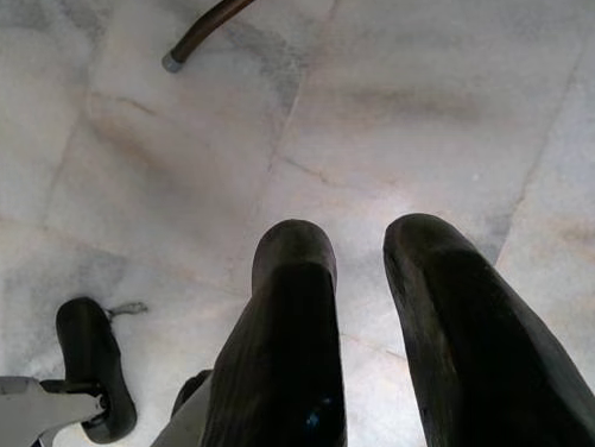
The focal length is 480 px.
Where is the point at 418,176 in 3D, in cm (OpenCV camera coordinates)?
(16.1, -6.3, 64.2)

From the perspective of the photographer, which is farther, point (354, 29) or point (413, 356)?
point (354, 29)

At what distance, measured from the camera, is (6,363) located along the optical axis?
0.67 metres

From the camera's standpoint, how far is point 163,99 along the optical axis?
2.190 ft

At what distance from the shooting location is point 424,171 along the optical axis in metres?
0.64

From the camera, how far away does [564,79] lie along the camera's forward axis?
2.084 feet

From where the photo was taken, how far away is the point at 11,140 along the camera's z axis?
0.68 m

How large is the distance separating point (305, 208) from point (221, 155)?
0.14m

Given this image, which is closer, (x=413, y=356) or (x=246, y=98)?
(x=413, y=356)

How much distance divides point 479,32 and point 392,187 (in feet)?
0.78

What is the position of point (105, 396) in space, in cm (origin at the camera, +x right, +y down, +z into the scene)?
(-24.0, 21.5, 60.5)

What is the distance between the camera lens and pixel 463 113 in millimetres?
640

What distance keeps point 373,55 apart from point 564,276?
15.12 inches

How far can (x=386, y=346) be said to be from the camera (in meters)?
0.63

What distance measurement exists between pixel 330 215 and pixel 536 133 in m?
0.29

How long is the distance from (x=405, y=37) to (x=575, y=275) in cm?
38.4

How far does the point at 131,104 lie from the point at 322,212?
306 millimetres

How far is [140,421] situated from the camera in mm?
656

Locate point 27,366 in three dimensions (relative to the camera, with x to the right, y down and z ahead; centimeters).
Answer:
(-37.1, 19.7, 66.8)

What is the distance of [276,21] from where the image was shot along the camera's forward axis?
655 mm
